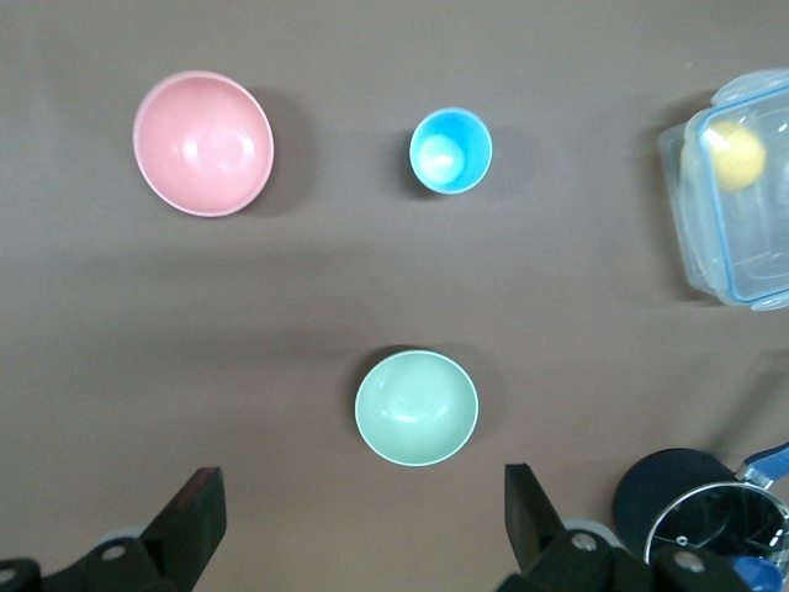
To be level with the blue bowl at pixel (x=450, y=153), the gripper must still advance 36 cm.
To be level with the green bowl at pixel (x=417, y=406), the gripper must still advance 39 cm.
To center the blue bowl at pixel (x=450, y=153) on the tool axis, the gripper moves 7 cm right and 17 cm up.
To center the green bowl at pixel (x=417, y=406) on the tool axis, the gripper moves 4 cm right and 11 cm down.
